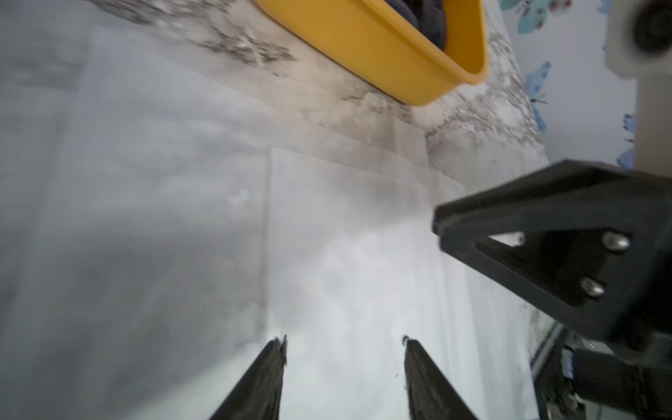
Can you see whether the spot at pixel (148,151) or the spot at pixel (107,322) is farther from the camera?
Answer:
The spot at pixel (148,151).
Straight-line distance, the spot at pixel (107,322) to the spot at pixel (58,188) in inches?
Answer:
2.5 in.
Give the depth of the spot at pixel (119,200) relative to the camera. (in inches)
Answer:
5.0 in.
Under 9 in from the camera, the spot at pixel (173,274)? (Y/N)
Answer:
Y.
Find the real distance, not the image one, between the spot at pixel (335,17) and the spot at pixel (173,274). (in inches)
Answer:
7.7 in.
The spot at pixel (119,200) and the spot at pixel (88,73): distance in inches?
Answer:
2.6 in.
